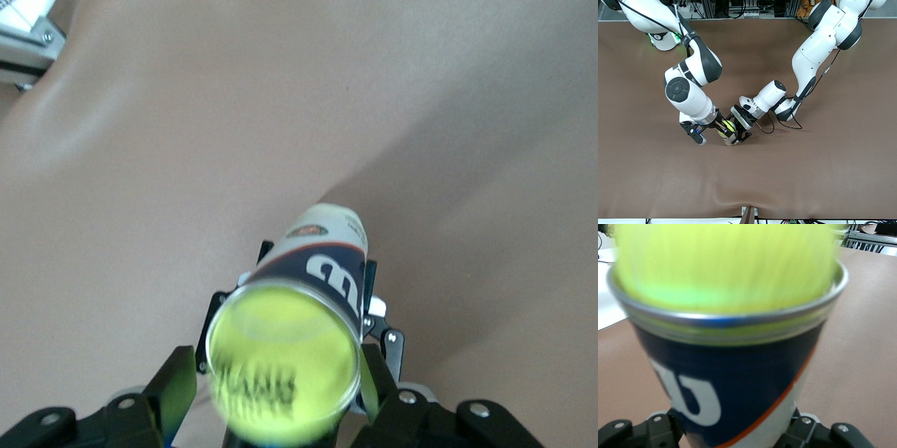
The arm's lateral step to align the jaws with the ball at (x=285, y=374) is 5 millimetres right.
